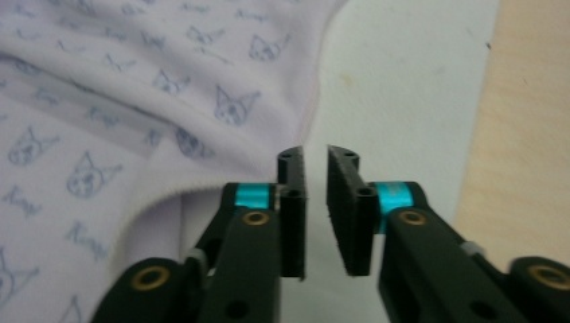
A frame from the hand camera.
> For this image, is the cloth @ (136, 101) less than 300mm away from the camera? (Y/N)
Y
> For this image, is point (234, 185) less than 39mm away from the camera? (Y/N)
N
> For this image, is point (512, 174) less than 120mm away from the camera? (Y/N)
N
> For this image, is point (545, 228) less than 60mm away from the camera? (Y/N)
N
